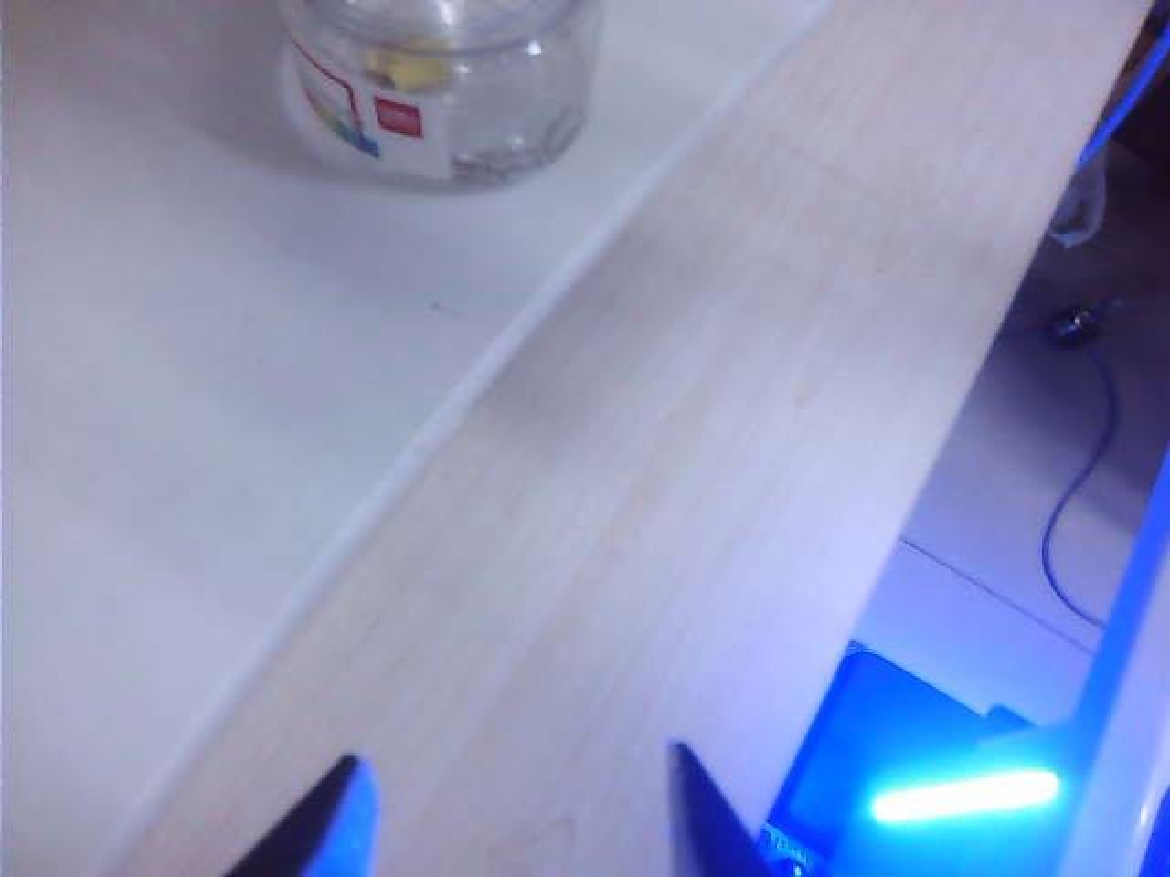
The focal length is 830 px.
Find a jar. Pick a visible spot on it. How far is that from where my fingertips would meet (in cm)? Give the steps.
Where the fingertips would meet: pixel (519, 773), depth ≈ 9.5 cm
Jar: pixel (441, 83), depth ≈ 24.8 cm
Forward = object depth - fingertip depth = 24.8 - 9.5 = 15.3 cm
Right of the fingertips ≈ -3.8 cm
Down from the fingertips ≈ -14.5 cm
Total distance = sqrt(forward^2 + right^2 + down^2) = sqrt(15.3^2 + (-3.8)^2 + (-14.5)^2) = 21.4 cm
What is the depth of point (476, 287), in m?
0.266
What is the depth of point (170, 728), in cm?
21.3
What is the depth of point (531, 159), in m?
0.285
